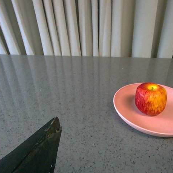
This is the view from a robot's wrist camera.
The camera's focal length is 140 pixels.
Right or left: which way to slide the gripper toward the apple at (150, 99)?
It's right for the apple at (150, 99).
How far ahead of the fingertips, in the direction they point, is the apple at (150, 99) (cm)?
Looks like 16.7 centimeters.
